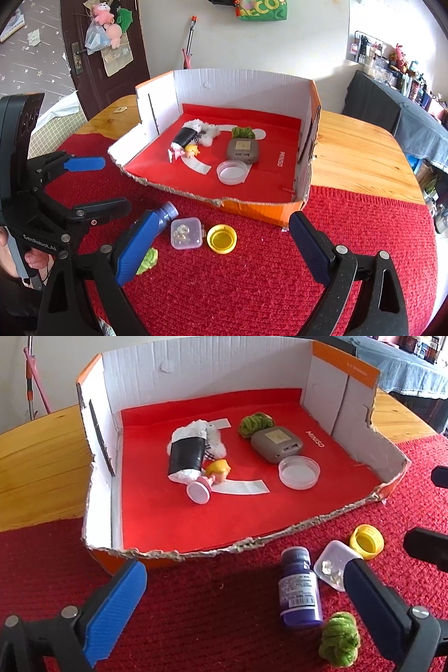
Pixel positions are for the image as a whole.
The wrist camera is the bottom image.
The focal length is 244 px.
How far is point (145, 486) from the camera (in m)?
0.216
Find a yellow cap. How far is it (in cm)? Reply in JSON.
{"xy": [366, 536], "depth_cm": 19.3}
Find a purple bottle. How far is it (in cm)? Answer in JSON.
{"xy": [300, 594], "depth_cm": 13.8}
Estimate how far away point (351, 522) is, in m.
0.210
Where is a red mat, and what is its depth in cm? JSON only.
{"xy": [204, 633], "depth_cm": 13.9}
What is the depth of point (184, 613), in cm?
14.7
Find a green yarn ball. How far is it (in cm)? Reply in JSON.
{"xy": [256, 422], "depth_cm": 26.6}
